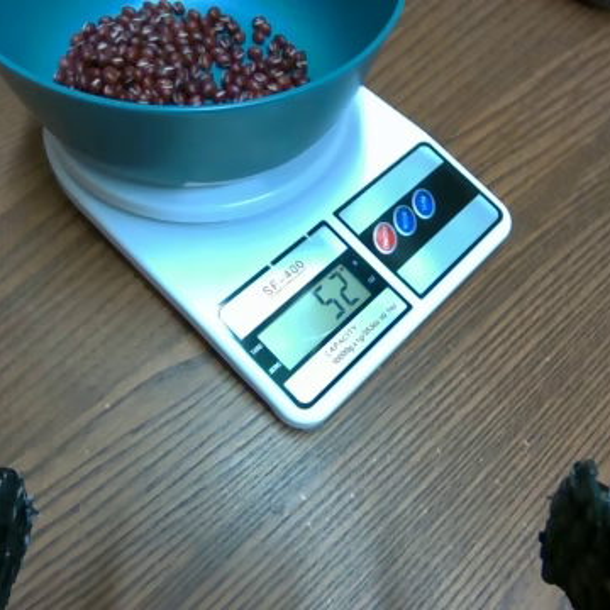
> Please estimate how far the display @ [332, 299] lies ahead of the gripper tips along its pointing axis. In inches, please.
5.6 inches.
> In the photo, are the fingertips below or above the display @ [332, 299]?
Below.
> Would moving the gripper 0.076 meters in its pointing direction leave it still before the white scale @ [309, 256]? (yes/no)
Yes.
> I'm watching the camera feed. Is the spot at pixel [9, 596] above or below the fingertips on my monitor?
Below.
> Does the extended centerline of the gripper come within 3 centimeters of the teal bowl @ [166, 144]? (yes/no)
No.
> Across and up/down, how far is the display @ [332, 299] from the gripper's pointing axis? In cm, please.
1.5 centimeters right, 2.8 centimeters down.
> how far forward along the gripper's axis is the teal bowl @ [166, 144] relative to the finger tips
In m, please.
0.116 meters.
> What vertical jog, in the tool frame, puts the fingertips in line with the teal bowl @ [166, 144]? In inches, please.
1.6 inches up.
